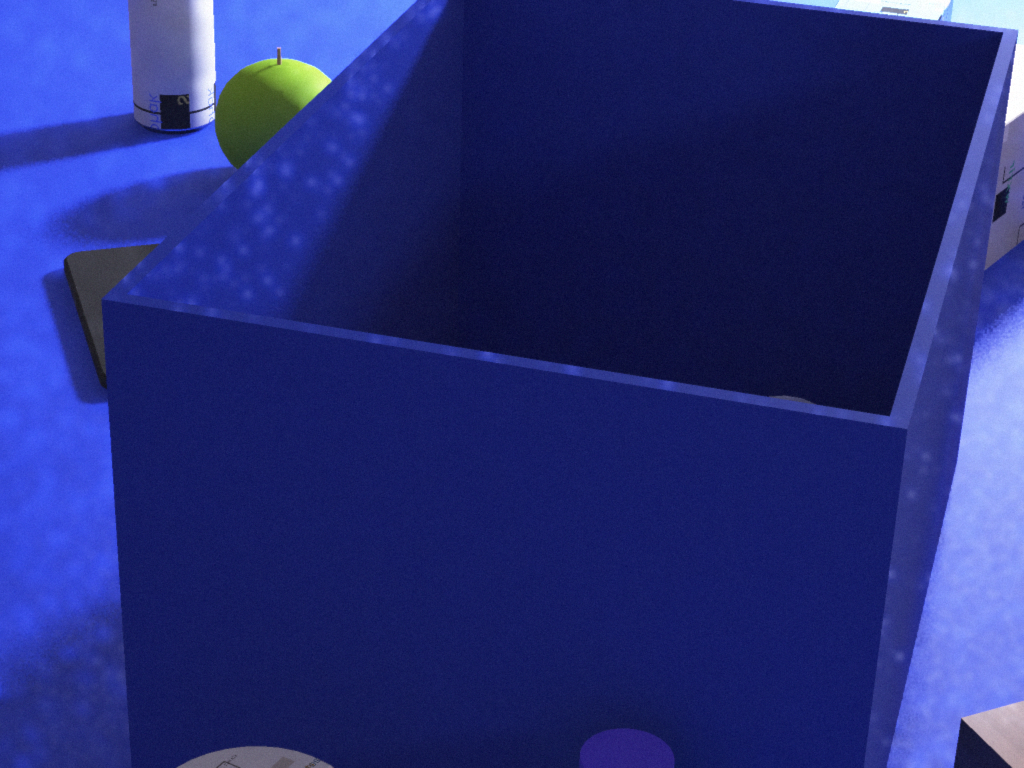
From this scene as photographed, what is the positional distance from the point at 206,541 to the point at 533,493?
121 mm

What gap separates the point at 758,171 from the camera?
1039mm

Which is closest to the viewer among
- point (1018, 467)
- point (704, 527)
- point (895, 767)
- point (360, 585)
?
point (704, 527)

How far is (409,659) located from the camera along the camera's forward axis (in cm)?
74.9

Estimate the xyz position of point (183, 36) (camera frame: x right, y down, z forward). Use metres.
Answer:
(-0.206, -0.218, 1.394)

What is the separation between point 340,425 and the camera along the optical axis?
71.4 cm

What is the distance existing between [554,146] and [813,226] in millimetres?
129

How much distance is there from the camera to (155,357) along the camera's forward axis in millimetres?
723

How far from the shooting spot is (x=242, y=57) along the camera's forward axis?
1.557 metres

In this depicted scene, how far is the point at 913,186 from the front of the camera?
40.20 inches

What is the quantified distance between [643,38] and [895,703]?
0.339 m

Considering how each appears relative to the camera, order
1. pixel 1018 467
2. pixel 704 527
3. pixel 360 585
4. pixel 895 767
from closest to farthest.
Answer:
pixel 704 527 → pixel 360 585 → pixel 895 767 → pixel 1018 467

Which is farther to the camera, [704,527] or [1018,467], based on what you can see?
[1018,467]

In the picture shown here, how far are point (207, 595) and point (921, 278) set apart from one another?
1.391 ft

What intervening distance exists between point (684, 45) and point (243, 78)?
39.1 cm

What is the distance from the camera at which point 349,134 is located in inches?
35.95

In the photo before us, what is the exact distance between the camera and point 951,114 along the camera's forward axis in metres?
1.001

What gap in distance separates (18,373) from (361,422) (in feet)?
1.547

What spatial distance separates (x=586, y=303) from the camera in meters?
1.096

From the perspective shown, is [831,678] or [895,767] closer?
[831,678]

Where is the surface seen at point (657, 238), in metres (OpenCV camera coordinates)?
(0.070, -0.070, 1.069)

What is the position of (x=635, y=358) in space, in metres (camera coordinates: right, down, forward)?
(0.061, -0.013, 1.102)

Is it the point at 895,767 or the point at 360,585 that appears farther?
the point at 895,767
